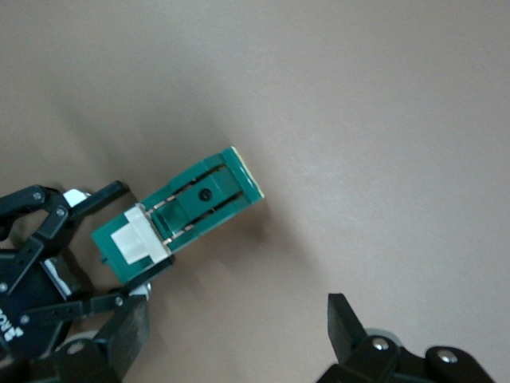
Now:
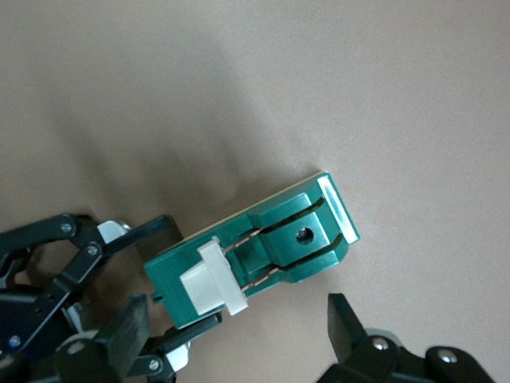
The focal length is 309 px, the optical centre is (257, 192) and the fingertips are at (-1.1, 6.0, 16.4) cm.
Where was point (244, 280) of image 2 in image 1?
[168, 236]
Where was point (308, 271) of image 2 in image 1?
[210, 223]
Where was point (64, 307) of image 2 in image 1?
[41, 260]
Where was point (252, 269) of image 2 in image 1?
[174, 228]
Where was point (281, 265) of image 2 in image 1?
[190, 221]
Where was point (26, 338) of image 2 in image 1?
[12, 284]
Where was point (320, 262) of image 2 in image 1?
[219, 214]
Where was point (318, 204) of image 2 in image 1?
[217, 169]
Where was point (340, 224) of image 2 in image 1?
[242, 183]
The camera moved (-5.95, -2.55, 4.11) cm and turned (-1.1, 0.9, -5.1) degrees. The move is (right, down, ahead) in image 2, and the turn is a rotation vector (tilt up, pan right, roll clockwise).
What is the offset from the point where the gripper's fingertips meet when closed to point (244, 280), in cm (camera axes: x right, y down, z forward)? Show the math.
In image 1: (168, 236)
Lens distortion: small
Corrected for the turn = (168, 236) rotated by (1.1, -0.9, 5.1) degrees = (160, 222)
Parallax in x = 160 − 244 = -84 px
Pixels from centre = 160 − 257 = -97 px
Depth = (focal length × move right − pixels from centre × move ahead) ÷ parallax = (309 × (-5.95) − (-97) × 4.11) ÷ (-84) = (-1838.55 − (-398.67)) ÷ (-84) = -1439.88 ÷ (-84) = 17.1 cm
Right of the camera = (x − centre x) × depth ÷ focal length = (244 − 257) × 17.1 ÷ 309 = -0.7 cm
Down from the camera = (y − centre y) × depth ÷ focal length = (280 − 192) × 17.1 ÷ 309 = 4.9 cm
From the fingertips = (right, down, depth) − fingertips = (-0.7, 4.9, 17.1) − (-1.1, 6.0, 16.4) = (0.4, -1.1, 0.7) cm
Would the fingertips close on that exact spot? maybe
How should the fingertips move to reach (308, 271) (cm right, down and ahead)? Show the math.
In image 1: (210, 223)
Lens distortion: small
Corrected for the turn = (210, 223) rotated by (1.1, -0.9, 5.1) degrees = (203, 213)
Parallax in x = 203 − 308 = -105 px
Pixels from centre = 203 − 257 = -54 px
Depth = (focal length × move right − pixels from centre × move ahead) ÷ parallax = (309 × (-5.95) − (-54) × 4.11) ÷ (-105) = (-1838.55 − (-221.94)) ÷ (-105) = -1616.61 ÷ (-105) = 15.4 cm
Right of the camera = (x − centre x) × depth ÷ focal length = (308 − 257) × 15.4 ÷ 309 = 2.5 cm
Down from the camera = (y − centre y) × depth ÷ focal length = (271 − 192) × 15.4 ÷ 309 = 3.9 cm
From the fingertips = (right, down, depth) − fingertips = (2.5, 3.9, 15.4) − (-1.1, 6.0, 16.4) = (3.6, -2.1, -1.0) cm
Would the fingertips close on that exact spot? no
